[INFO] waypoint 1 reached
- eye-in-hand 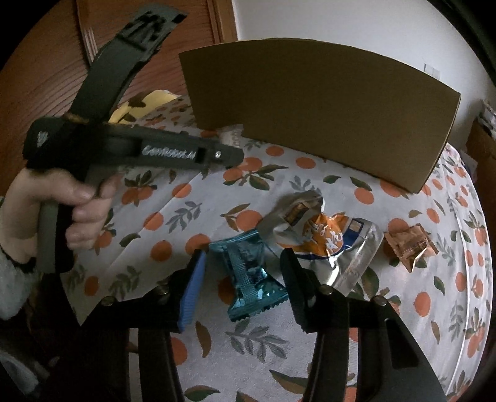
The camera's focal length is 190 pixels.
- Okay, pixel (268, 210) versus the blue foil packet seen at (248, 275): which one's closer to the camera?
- The blue foil packet seen at (248, 275)
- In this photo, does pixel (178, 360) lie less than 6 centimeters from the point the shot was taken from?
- No
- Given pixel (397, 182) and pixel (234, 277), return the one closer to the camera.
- Pixel (234, 277)
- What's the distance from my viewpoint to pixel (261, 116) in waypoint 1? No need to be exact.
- Roughly 20 centimeters
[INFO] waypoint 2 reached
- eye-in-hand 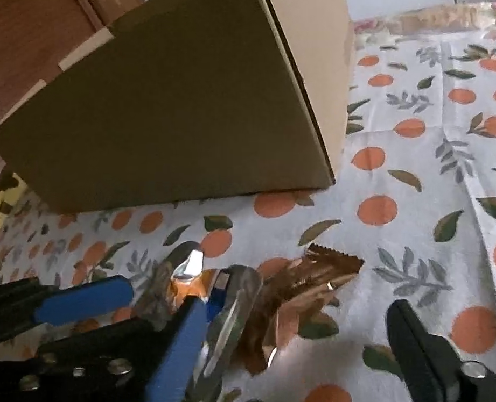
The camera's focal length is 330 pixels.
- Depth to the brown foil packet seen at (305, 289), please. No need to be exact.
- Roughly 14 centimeters
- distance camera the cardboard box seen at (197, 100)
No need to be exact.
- Roughly 16 centimeters
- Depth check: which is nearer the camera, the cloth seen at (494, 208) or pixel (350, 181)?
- The cloth seen at (494, 208)
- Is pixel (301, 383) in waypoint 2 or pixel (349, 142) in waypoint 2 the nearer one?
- Pixel (301, 383) in waypoint 2
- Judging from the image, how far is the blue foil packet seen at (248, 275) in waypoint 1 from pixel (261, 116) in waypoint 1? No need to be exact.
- Roughly 17 centimeters
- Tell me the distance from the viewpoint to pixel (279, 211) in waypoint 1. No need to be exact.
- Roughly 15 centimeters
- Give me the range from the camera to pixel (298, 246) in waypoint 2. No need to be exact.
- Roughly 17 centimeters
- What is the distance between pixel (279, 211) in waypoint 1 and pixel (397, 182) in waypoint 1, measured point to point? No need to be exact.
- Roughly 14 centimeters
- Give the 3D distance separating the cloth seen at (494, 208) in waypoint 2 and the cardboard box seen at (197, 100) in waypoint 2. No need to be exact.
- Roughly 16 centimeters
